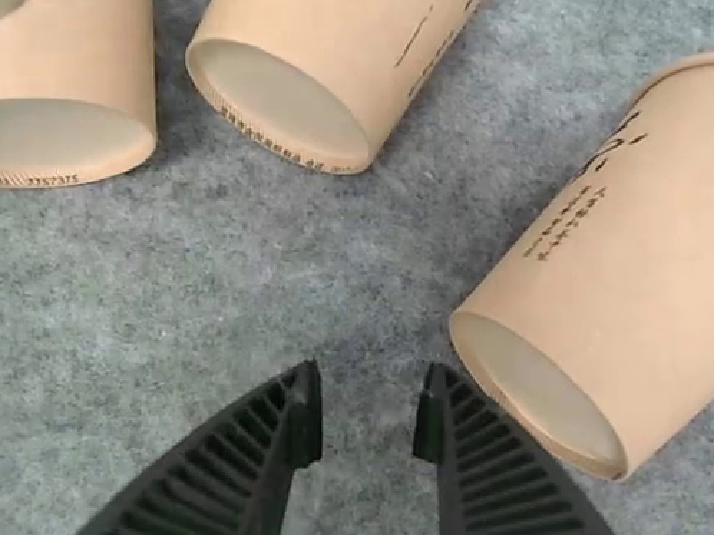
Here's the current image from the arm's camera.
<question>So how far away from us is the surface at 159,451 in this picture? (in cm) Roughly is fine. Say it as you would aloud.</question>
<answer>Fifteen centimetres.</answer>
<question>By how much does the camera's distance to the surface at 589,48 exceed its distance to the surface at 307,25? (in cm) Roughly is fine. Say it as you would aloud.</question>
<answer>Eight centimetres.</answer>
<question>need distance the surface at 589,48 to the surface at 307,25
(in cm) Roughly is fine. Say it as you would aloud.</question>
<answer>Twelve centimetres.</answer>
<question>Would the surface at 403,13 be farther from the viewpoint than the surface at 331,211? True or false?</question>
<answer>False.</answer>
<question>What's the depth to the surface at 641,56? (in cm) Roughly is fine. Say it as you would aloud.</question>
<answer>Twenty-two centimetres.</answer>
